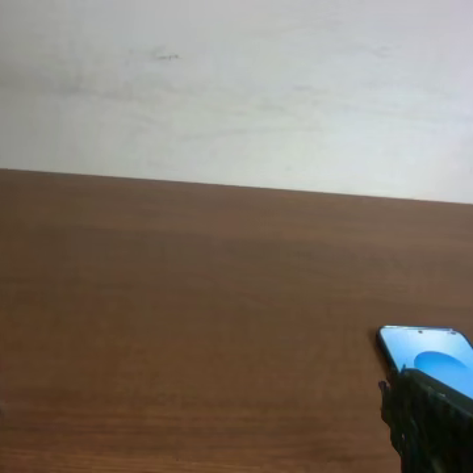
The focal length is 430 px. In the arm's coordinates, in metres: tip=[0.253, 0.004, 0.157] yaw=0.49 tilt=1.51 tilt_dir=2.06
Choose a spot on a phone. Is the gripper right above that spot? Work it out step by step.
Phone: pixel (428, 348)
Spot straight below the gripper: below the image
Gap right in the image ≈ 0.201 m
Gap up in the image ≈ 0.193 m
Image right, in the arm's axes = (cos(yaw), sin(yaw)) = (cos(0.49), sin(0.49)) = (0.882, 0.471)
Image up, in the arm's axes = (-sin(yaw), cos(yaw)) = (-0.471, 0.882)
Move = gap right * image right + gap up * image up = 0.201 * (0.882, 0.471) + 0.193 * (-0.471, 0.882) = (0.086, 0.265) m
New position = tip + move = (0.253, 0.004) + (0.086, 0.265) = (0.339, 0.269) m
Distance to move = sqrt(0.086^2 + 0.265^2) = 0.279 m
Lined up (within 0.02 m)? 0.279 >= 0.02, so no
